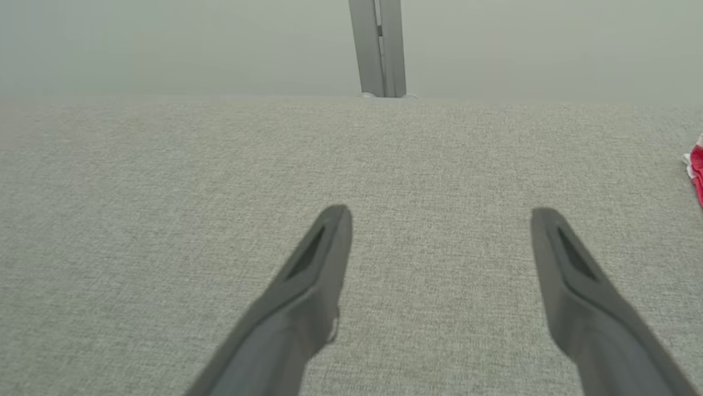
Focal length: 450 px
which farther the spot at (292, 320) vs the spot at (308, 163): The spot at (308, 163)
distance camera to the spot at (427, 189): 11.3 inches
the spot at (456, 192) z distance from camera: 11.1 inches
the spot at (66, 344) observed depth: 9.3 inches
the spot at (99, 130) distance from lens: 16.8 inches
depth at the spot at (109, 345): 9.1 inches
